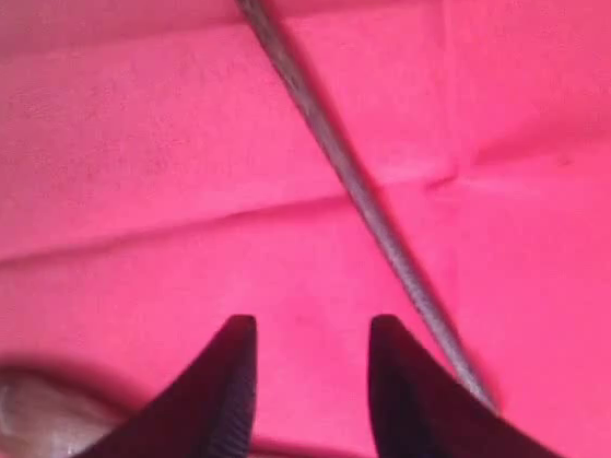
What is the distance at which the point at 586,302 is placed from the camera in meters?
0.184

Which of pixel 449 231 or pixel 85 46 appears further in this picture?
pixel 449 231

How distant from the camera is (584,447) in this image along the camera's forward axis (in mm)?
217

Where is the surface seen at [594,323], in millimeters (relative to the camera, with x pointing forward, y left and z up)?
(188, -100, -32)

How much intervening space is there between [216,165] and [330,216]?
3.8 centimetres

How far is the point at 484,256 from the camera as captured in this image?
0.572ft

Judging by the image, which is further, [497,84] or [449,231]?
[449,231]

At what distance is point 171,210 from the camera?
0.532 feet

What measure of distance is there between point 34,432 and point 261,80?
138 millimetres

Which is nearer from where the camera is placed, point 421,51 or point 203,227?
point 421,51

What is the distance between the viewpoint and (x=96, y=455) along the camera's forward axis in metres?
0.068

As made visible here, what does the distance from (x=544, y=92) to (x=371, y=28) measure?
0.053 meters

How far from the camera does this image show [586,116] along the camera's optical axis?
15.5cm

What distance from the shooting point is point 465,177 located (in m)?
0.162

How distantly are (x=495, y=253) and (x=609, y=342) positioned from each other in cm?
5.9

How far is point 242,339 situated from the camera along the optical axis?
112 mm

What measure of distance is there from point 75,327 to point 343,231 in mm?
93

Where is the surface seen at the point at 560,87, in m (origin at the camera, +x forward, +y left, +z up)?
(0.151, -0.072, 0.040)

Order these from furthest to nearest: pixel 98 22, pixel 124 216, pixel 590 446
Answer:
pixel 590 446 > pixel 124 216 > pixel 98 22

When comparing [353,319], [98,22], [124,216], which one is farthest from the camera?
[353,319]

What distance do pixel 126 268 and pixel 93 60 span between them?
0.208 ft

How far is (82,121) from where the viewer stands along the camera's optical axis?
0.489ft

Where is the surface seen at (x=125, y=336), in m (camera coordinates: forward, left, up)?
(0.182, 0.060, -0.035)
